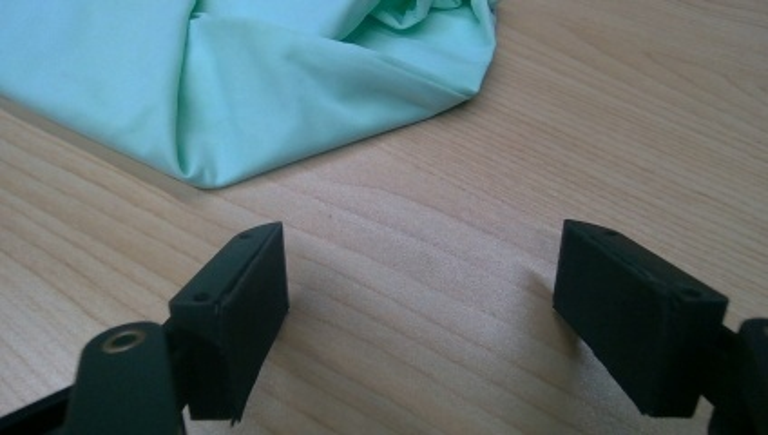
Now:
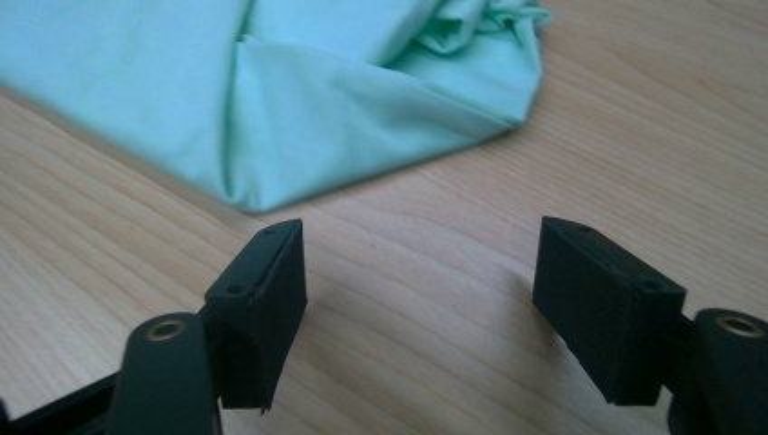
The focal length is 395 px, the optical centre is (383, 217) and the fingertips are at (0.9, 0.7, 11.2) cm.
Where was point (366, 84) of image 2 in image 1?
[322, 57]
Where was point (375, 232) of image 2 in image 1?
[332, 203]
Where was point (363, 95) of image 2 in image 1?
[318, 68]
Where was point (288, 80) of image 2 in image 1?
[244, 57]
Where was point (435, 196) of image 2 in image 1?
[392, 167]
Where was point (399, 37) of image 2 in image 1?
[354, 12]
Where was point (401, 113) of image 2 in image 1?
[357, 86]
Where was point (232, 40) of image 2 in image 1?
[185, 16]
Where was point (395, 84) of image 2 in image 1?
[351, 57]
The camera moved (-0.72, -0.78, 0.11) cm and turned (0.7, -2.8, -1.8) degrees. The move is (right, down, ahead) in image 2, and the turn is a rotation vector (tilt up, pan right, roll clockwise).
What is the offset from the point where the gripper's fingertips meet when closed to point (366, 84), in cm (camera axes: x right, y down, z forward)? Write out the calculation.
Match in image 1: (322, 57)
Lens distortion: small
Without the rotation = (322, 57) rotated by (-0.7, 2.8, 1.8) degrees = (347, 62)
Shift in y = 62 - 84 = -22 px
Pixels from centre = 62 - 217 = -155 px
Depth = (focal length × move down - pixels from centre × move ahead) / shift = (395 × (-0.78) - (-155) × 0.11) / (-22) = (-308.1 - (-17.05)) / (-22) = -291.05 / (-22) = 13.2 cm
Right of the camera = (x - centre x) × depth / focal length = (366 - 383) × 13.2 / 395 = -0.6 cm
Down from the camera = (y - centre y) × depth / focal length = (84 - 217) × 13.2 / 395 = -4.4 cm
From the fingertips = (right, down, depth) - fingertips = (-0.6, -4.4, 13.2) - (0.9, 0.7, 11.2) = (-1.5, -5.1, 2.0) cm
Between the fingers? no
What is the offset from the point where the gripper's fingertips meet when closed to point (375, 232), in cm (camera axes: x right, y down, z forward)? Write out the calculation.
Match in image 1: (332, 203)
Lens distortion: small
Without the rotation = (332, 203) rotated by (-0.7, 2.8, 1.8) degrees = (352, 207)
Shift in y = 207 - 232 = -25 px
Pixels from centre = 207 - 217 = -10 px
Depth = (focal length × move down - pixels from centre × move ahead) / shift = (395 × (-0.78) - (-10) × 0.11) / (-25) = (-308.1 - (-1.1)) / (-25) = -307 / (-25) = 12.3 cm
Right of the camera = (x - centre x) × depth / focal length = (375 - 383) × 12.3 / 395 = -0.2 cm
Down from the camera = (y - centre y) × depth / focal length = (232 - 217) × 12.3 / 395 = 0.5 cm
From the fingertips = (right, down, depth) - fingertips = (-0.2, 0.5, 12.3) - (0.9, 0.7, 11.2) = (-1.1, -0.2, 1.1) cm
Between the fingers? maybe
